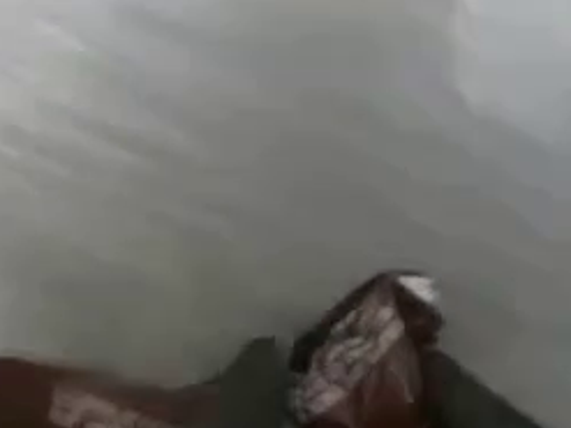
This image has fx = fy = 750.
Q1. For this image, determine the depth of the wrapper seen at x=359, y=350. Use m. Digits only.
A1. 0.094

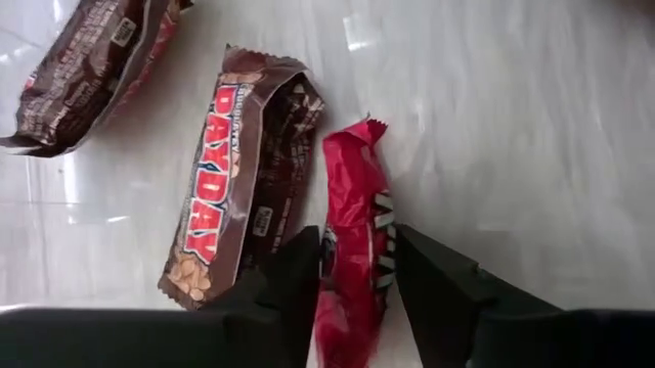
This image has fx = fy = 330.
Q2. For this image, determine the depth of the dark brown bar seen at x=230, y=209. Use m. Digits only.
A2. 0.100

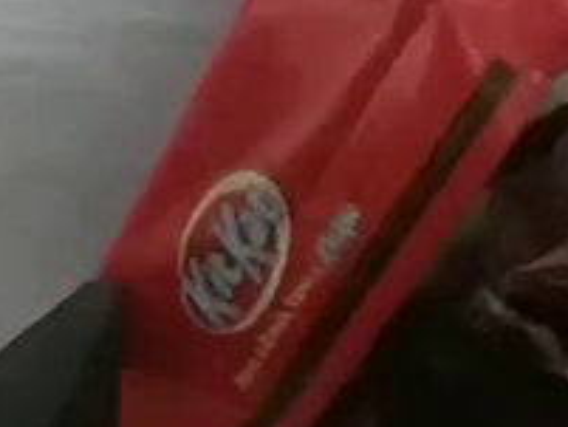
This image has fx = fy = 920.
Q3. For this image, determine the depth of the red bar seen at x=323, y=261. Use m. Digits only.
A3. 0.100

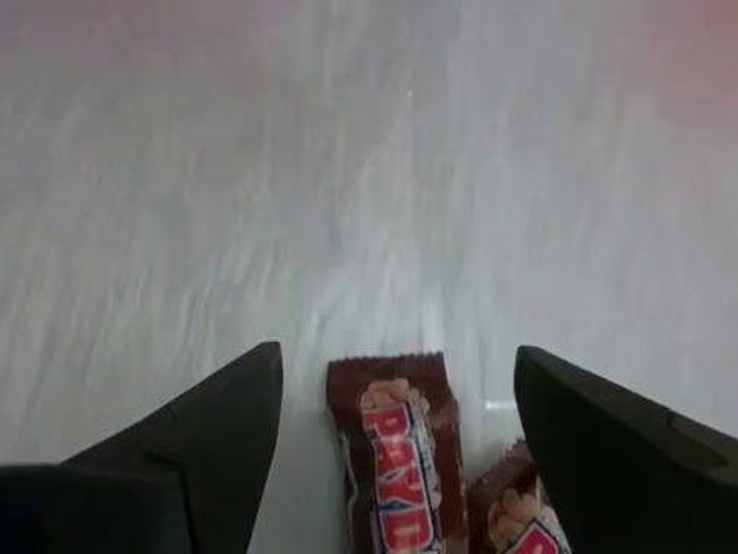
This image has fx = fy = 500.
Q4. For this image, determine the depth of the brown candy bar seen at x=391, y=453. Use m. Digits only.
A4. 0.137

